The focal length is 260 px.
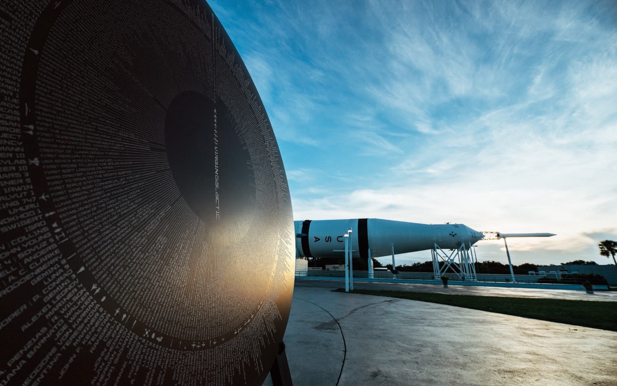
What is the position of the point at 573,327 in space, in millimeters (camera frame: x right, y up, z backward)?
(5169, -2618, -5062)

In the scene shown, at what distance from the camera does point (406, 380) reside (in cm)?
250

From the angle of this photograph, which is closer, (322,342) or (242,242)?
(242,242)

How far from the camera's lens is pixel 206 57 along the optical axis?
1.82 metres

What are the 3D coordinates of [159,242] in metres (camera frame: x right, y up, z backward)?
(-0.67, -0.22, -1.16)

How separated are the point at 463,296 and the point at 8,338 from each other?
520 inches

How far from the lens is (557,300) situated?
10.0 meters

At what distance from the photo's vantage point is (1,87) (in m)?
0.71

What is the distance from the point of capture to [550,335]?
4.37m

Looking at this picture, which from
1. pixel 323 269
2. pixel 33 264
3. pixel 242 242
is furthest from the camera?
pixel 323 269

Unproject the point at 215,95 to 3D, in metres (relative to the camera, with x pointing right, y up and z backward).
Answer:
(-0.66, 0.69, -1.85)

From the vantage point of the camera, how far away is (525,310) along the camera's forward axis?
7.27 meters

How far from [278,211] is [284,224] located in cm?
15

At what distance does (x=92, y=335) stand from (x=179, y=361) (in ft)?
1.40

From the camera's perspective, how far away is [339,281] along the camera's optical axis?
23.5 m

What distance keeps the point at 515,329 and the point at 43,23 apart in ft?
22.6

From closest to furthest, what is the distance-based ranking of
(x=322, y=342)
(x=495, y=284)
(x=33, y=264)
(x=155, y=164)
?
(x=33, y=264) < (x=155, y=164) < (x=322, y=342) < (x=495, y=284)

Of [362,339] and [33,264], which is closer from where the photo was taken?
[33,264]

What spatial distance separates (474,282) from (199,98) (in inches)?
961

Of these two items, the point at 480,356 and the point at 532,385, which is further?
the point at 480,356

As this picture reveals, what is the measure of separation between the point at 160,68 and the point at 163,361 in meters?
1.40

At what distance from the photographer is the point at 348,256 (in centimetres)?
1734

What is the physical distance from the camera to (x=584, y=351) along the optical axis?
11.2 feet
